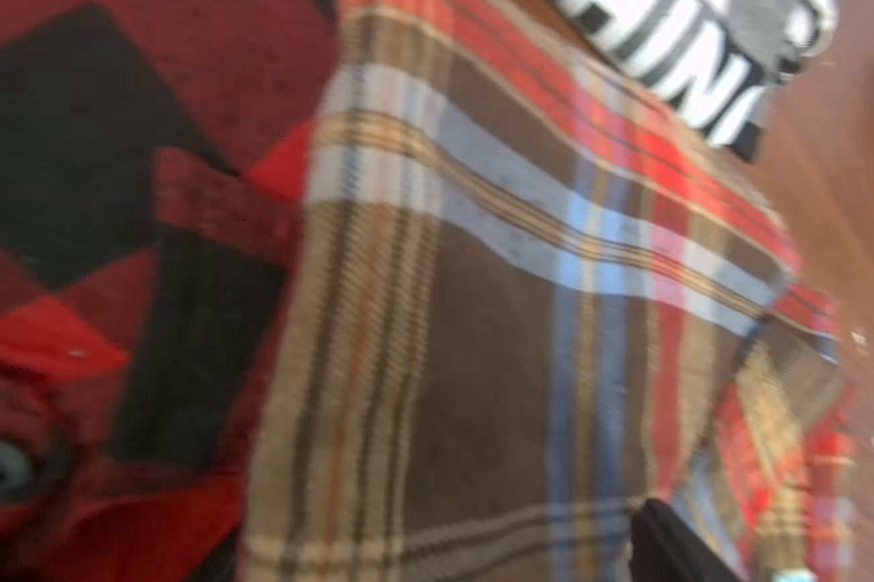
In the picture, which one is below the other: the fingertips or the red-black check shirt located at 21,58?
the fingertips
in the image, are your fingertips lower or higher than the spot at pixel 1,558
higher
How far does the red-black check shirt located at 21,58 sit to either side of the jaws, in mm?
left by 72
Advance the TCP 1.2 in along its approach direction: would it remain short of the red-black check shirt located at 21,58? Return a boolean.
false
